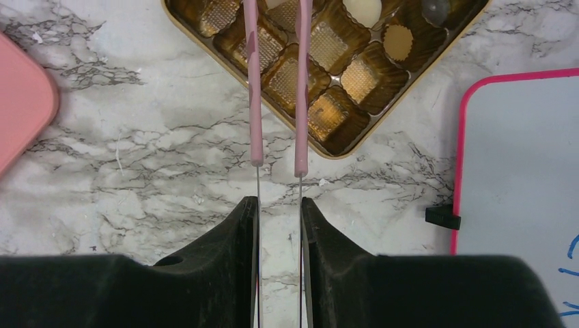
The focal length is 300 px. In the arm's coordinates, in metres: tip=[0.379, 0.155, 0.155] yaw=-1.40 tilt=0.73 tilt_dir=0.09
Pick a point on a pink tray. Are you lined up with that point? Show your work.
Pink tray: at (29, 95)
Spot straight below the gripper: (276, 164)
Error right in the picture ~ -0.212 m
Error up in the picture ~ 0.066 m
Picture right, in the arm's axes = (cos(yaw), sin(yaw)) = (cos(-1.40), sin(-1.40)) = (0.170, -0.985)
Picture up, in the arm's axes = (-sin(yaw), cos(yaw)) = (0.985, 0.170)
Move = error right * picture right + error up * picture up = -0.212 * (0.170, -0.985) + 0.066 * (0.985, 0.170) = (0.029, 0.220) m
Goal = tip + move = (0.379, 0.155) + (0.029, 0.220) = (0.408, 0.375) m
Distance to move = sqrt(0.029**2 + 0.220**2) = 0.222 m
Lined up (within 0.02 m)? 0.222 >= 0.02, so no
